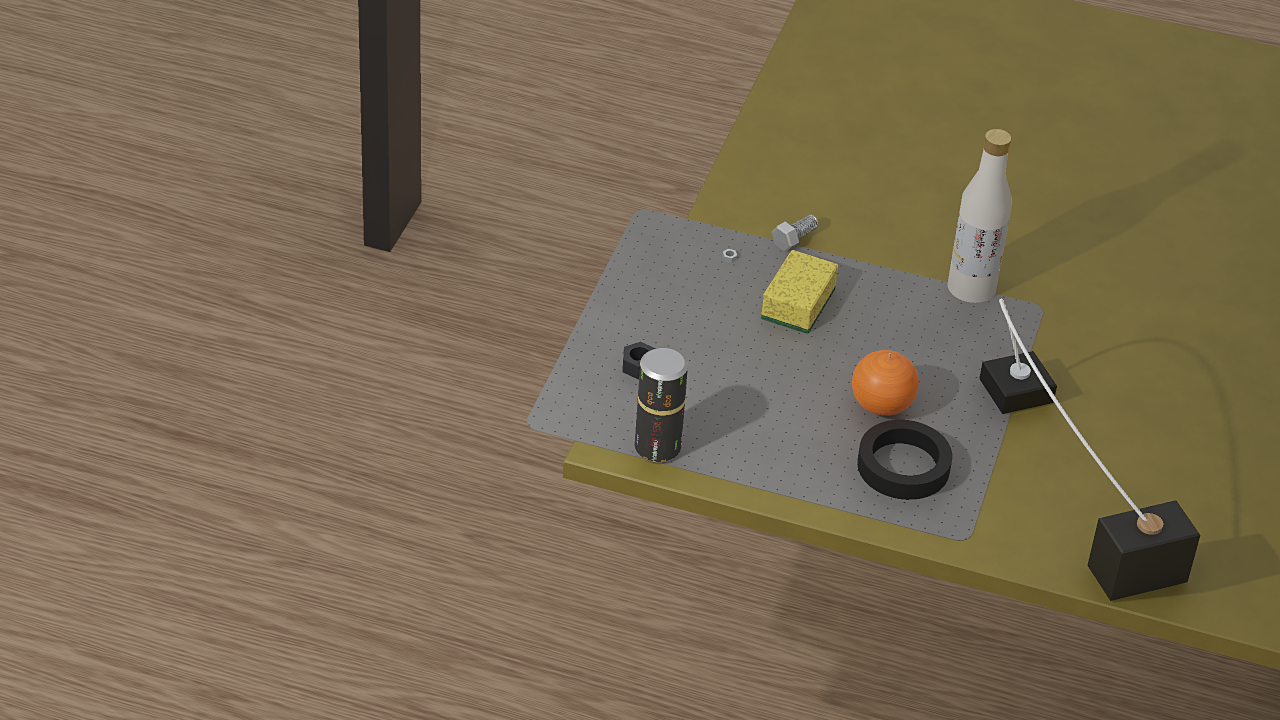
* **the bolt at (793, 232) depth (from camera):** 3.31 m
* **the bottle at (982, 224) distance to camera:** 3.19 m
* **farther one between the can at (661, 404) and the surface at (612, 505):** the surface at (612, 505)
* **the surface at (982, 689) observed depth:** 3.96 m
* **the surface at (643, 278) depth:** 3.27 m
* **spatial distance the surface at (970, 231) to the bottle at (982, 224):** 0.02 m
